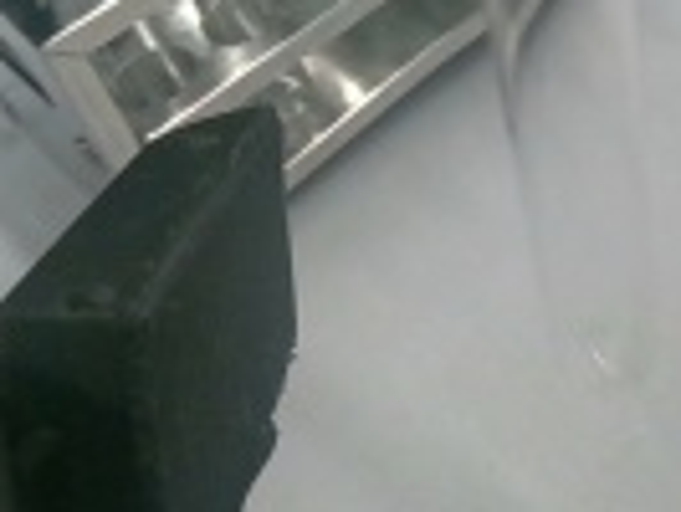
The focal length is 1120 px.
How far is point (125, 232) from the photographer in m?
0.084

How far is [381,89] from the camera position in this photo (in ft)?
0.841

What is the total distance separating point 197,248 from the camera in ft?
0.274

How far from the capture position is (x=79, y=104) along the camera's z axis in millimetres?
212

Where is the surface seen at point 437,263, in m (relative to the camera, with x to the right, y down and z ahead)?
(0.022, 0.002, 0.239)

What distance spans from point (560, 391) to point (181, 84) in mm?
96

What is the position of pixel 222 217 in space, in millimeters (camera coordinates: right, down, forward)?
(-9, -3, 89)

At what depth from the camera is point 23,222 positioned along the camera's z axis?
282mm

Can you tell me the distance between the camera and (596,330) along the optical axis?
0.703 feet

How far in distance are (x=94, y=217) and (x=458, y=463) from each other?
13.4 centimetres

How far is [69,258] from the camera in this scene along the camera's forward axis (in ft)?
0.269

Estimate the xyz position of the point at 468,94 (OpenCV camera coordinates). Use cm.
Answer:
(3.2, -3.9, 26.9)

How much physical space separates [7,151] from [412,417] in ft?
0.456

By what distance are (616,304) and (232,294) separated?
14.1 centimetres

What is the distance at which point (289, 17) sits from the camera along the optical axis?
23.6 centimetres

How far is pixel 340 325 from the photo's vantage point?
23.6 cm

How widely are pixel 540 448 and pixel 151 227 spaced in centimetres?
13.6
